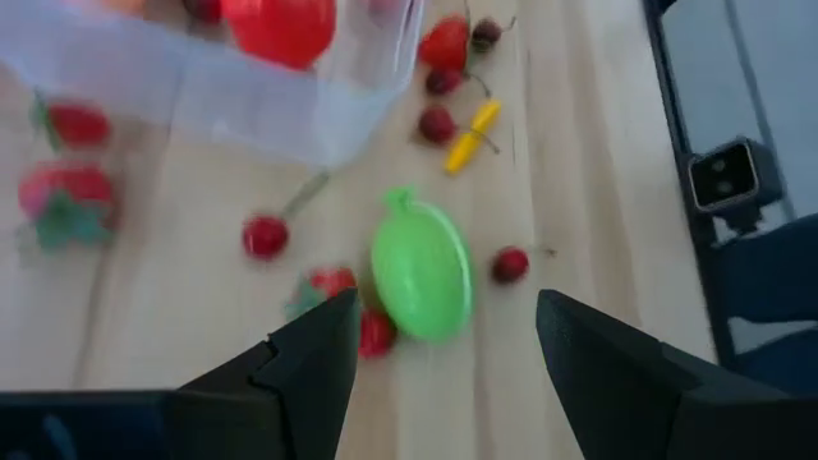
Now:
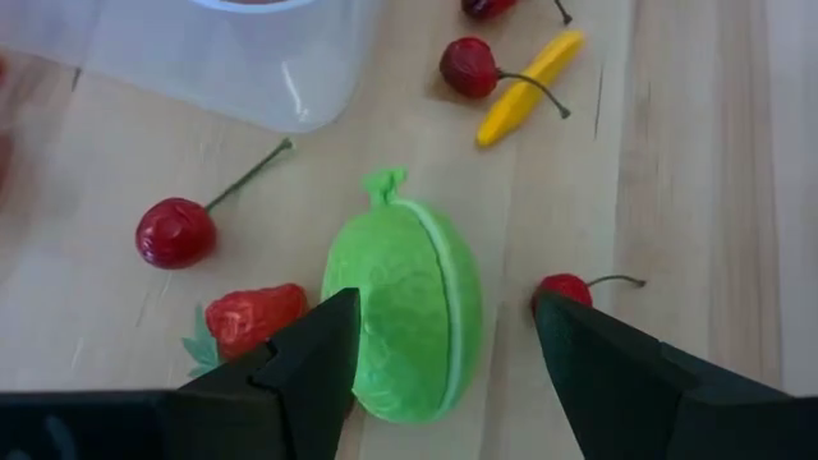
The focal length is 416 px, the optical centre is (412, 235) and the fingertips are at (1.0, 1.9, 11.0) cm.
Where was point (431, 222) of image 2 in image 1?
[442, 218]
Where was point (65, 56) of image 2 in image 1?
[157, 115]
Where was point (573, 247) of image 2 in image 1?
[511, 234]
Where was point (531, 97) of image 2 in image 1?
[476, 142]
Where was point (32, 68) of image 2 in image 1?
[133, 126]
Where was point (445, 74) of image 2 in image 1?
[422, 130]
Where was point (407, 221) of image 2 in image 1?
[427, 217]
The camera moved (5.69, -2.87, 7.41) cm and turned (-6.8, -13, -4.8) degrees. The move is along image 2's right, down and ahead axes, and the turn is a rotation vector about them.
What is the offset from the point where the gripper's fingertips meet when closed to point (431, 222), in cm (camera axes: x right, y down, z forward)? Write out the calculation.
Match in image 1: (442, 218)
Lens distortion: small
Without the rotation = (442, 218) rotated by (6.8, 13, 4.8) degrees = (545, 173)
Shift in x = 545 - 431 = 114 px
Pixels from centre = 545 - 412 = 133 px
Depth = (focal length × move right - pixels from centre × move ahead) / shift = (416 × 5.69 - 133 × 7.41) / 114 = (2367.04 - 985.53) / 114 = 1381.51 / 114 = 12.1 cm
Right of the camera = (x - centre x) × depth / focal length = (431 - 412) × 12.1 / 416 = 0.6 cm
Down from the camera = (y - centre y) × depth / focal length = (222 - 235) × 12.1 / 416 = -0.4 cm
Offset = (right, down, depth) - fingertips = (0.6, -0.4, 12.1) - (1.0, 1.9, 11.0) = (-0.4, -2.3, 1.1) cm
If I closed now, would that point be between the fingertips? no
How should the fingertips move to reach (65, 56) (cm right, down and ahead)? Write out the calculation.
Match in image 1: (157, 115)
Lens distortion: small
Without the rotation = (157, 115) rotated by (6.8, 13, 4.8) degrees = (277, 58)
Shift in x = 277 - 65 = 212 px
Pixels from centre = 277 - 412 = -135 px
Depth = (focal length × move right - pixels from centre × move ahead) / shift = (416 × 5.69 - (-135) × 7.41) / 212 = (2367.04 - (-1000.35)) / 212 = 3367.39 / 212 = 15.9 cm
Right of the camera ≈ -13.5 cm
Down from the camera ≈ -6.9 cm
Offset = (right, down, depth) - fingertips = (-13.5, -6.9, 15.9) - (1.0, 1.9, 11.0) = (-14.5, -8.8, 4.9) cm
If I closed now, would that point be between the fingertips? no
